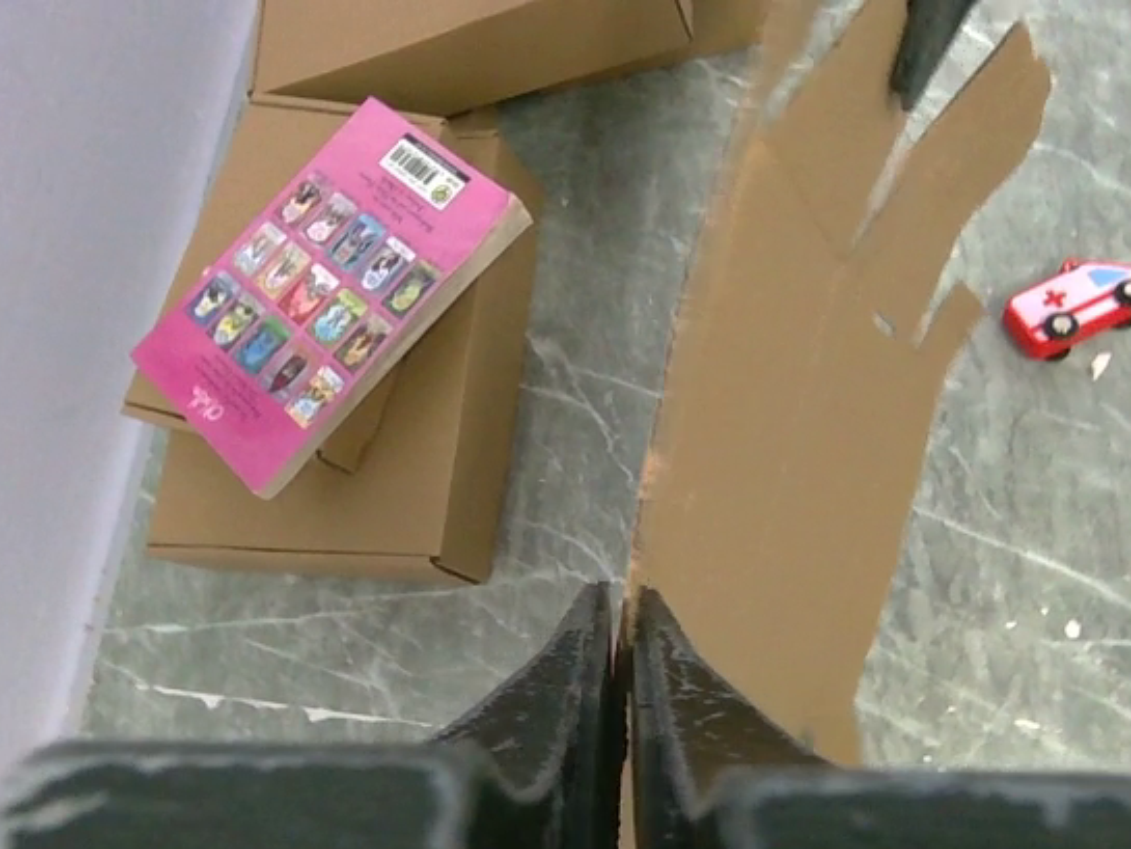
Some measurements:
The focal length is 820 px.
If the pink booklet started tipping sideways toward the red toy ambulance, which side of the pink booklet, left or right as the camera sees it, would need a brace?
right
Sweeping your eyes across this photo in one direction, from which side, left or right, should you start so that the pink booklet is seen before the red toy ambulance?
left
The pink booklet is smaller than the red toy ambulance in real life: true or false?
false
